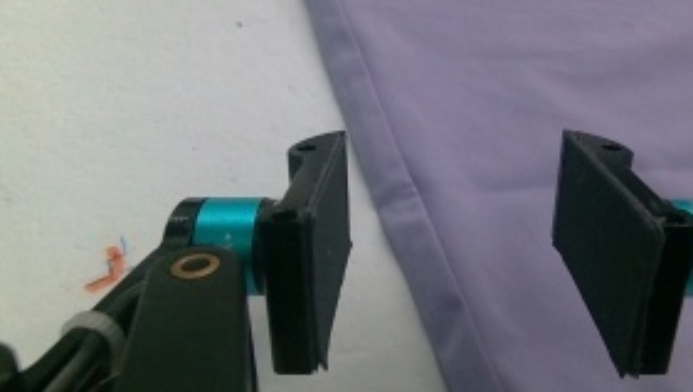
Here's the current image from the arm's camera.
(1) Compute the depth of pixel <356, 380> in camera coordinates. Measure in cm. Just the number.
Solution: 11.6
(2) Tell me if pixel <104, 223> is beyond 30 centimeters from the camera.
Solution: No
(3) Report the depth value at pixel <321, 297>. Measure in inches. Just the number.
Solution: 3.3
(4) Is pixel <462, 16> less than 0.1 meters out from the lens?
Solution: No
